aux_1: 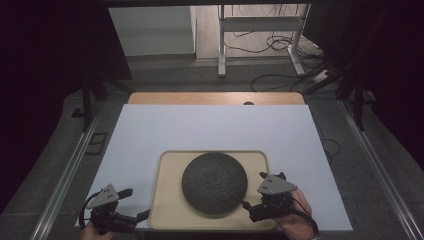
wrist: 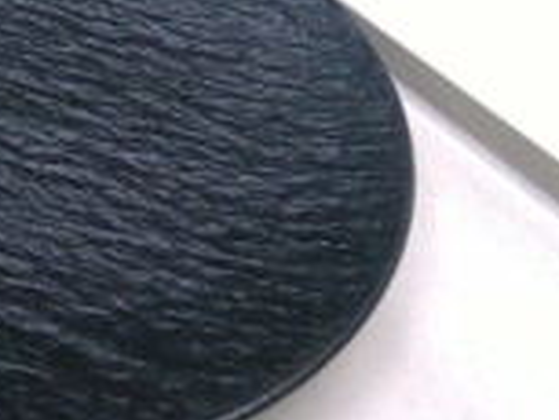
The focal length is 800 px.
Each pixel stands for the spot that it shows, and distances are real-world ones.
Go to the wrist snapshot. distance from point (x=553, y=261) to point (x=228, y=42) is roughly 11.2 centimeters
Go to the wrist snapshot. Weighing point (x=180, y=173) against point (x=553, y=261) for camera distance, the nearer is point (x=180, y=173).
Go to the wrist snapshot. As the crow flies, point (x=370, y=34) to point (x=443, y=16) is 4.5 centimeters.
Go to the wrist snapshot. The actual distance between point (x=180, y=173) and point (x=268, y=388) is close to 6.8 centimeters.
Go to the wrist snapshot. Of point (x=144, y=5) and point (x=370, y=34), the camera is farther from point (x=370, y=34).
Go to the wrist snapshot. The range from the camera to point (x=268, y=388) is 15.9 centimeters.
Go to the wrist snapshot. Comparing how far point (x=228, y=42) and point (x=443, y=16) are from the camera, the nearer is point (x=228, y=42).
